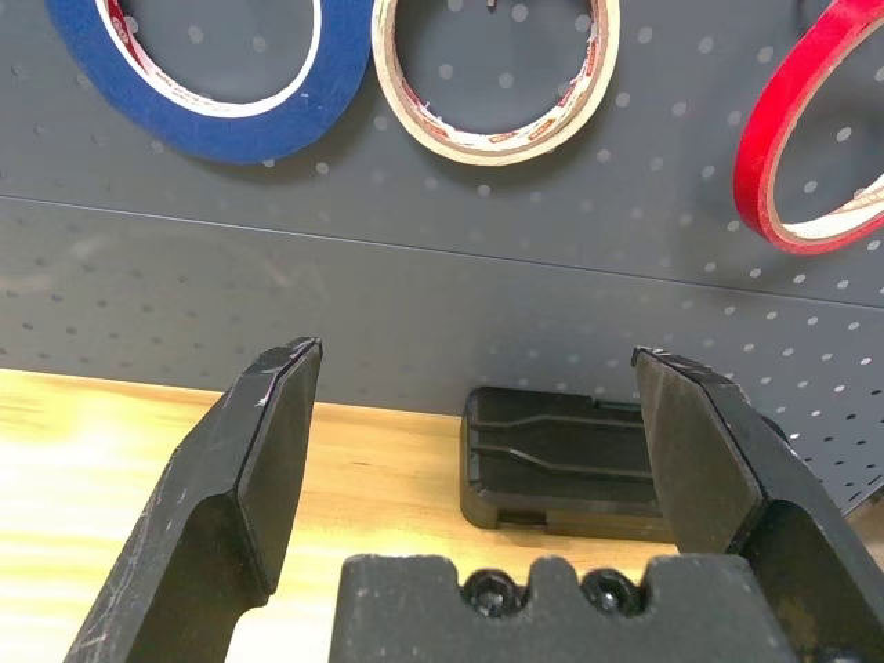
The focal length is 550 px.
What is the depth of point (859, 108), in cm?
22.6
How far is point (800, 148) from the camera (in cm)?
23.7
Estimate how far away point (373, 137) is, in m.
0.237
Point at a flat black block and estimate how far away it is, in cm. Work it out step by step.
Location: (567, 463)
Edges: (560, 534), (571, 393)
Apparent size = sqrt((571 - 560)^2 + (534 - 393)^2) = 141 px
Physical size ≈ 8.5 cm
Distance = focal length * physical size / apparent size = 550 * 8.5 / 141 = 33.2 cm
